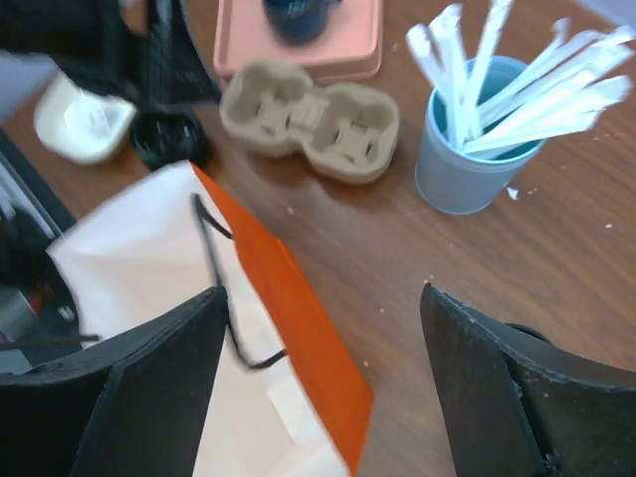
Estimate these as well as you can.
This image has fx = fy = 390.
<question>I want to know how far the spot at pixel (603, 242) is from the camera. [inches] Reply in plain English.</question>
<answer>The range from the camera to the spot at pixel (603, 242) is 17.9 in.</answer>
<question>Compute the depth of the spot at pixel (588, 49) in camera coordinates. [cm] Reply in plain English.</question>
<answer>From the lens, the spot at pixel (588, 49) is about 29.2 cm away.</answer>
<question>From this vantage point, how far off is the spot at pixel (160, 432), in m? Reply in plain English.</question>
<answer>Relative to the camera, the spot at pixel (160, 432) sits at a depth of 0.091 m.</answer>
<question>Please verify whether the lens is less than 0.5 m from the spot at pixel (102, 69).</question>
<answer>Yep</answer>
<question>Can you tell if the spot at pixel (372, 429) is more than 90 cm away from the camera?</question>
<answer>Nope</answer>
